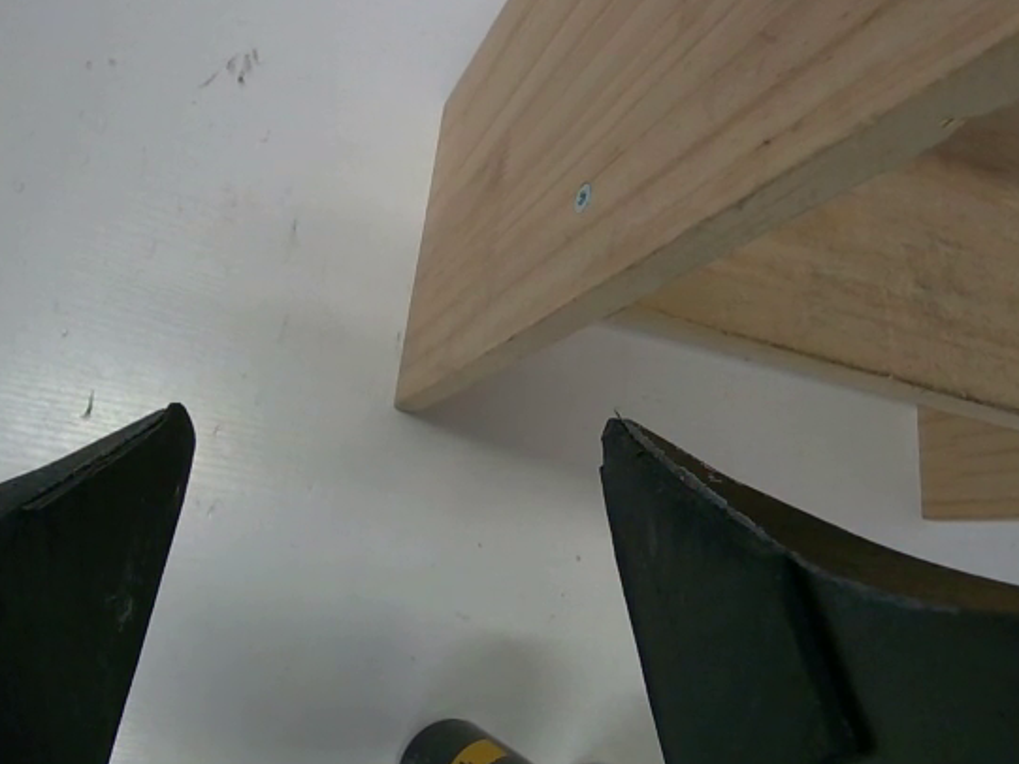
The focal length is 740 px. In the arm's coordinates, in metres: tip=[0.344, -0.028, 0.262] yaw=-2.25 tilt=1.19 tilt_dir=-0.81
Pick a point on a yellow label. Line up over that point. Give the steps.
Yellow label: pixel (483, 753)
Spot straight below the gripper: (262, 510)
Gap right in the image: about 0.096 m
Gap up in the image: about -0.104 m
Image right, in the arm's axes = (cos(yaw), sin(yaw)) = (cos(-2.25), sin(-2.25)) = (-0.628, -0.778)
Image up, in the arm's axes = (-sin(yaw), cos(yaw)) = (0.778, -0.628)
Move = gap right * image right + gap up * image up = 0.096 * (-0.628, -0.778) + (-0.104) * (0.778, -0.628) = (-0.141, -0.009) m
Goal = tip + move = (0.344, -0.028) + (-0.141, -0.009) = (0.203, -0.037) m
Distance to move = sqrt((-0.141)^2 + (-0.009)^2) = 0.141 m
Already lined up (within 0.02 m)? 0.141 >= 0.02, so no
